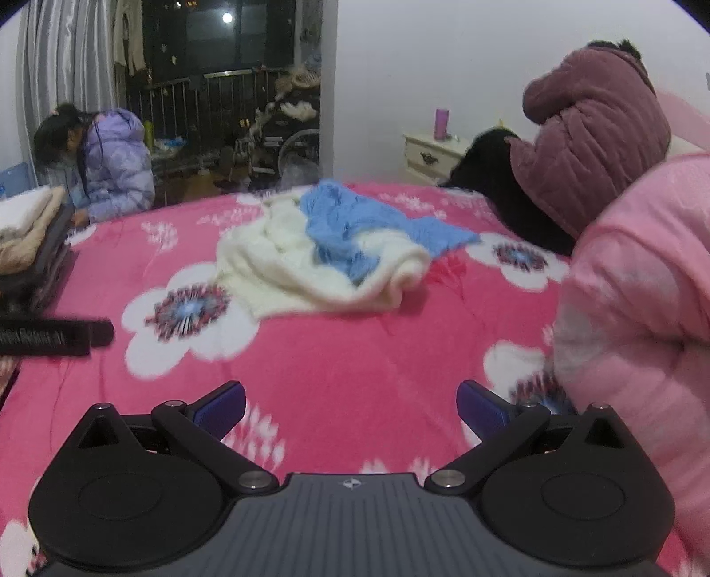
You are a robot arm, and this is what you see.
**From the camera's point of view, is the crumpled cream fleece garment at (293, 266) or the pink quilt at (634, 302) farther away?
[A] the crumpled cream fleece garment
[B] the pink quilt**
[A]

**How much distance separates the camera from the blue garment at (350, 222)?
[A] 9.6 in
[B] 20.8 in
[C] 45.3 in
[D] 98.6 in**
[B]

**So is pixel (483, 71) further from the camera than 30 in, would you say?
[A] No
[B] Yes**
[B]

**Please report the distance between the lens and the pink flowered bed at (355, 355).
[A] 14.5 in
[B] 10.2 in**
[A]

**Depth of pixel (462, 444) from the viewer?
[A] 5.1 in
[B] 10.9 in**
[B]

